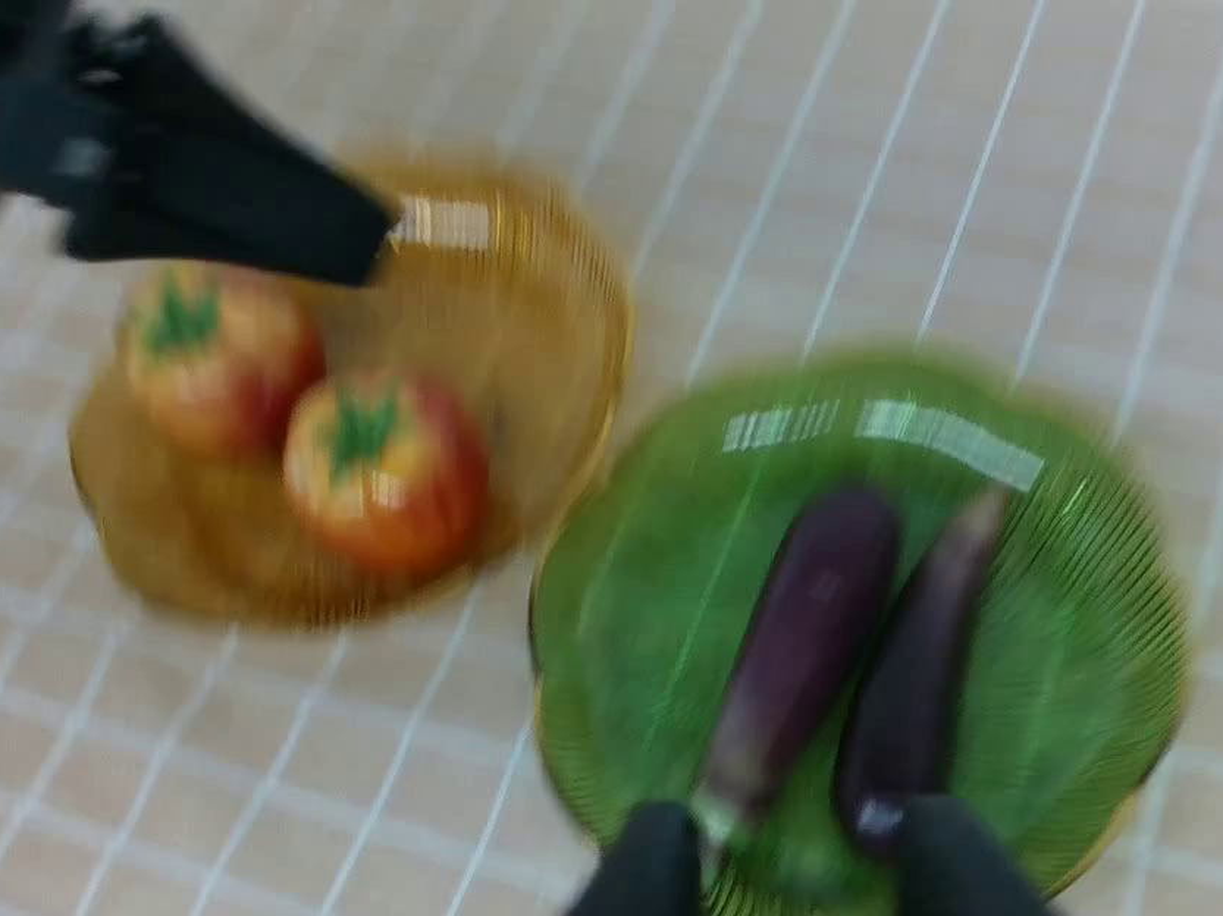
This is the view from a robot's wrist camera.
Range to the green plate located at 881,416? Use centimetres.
Roughly 50.2 centimetres from the viewpoint.
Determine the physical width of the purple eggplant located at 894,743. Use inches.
1.2 inches or so.
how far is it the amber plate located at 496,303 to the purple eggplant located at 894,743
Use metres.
That's roughly 0.246 metres.
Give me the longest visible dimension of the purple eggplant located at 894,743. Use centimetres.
11.5 centimetres.
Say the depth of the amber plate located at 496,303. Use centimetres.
Around 53.6 centimetres.
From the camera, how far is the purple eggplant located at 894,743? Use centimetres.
It's about 42.5 centimetres away.
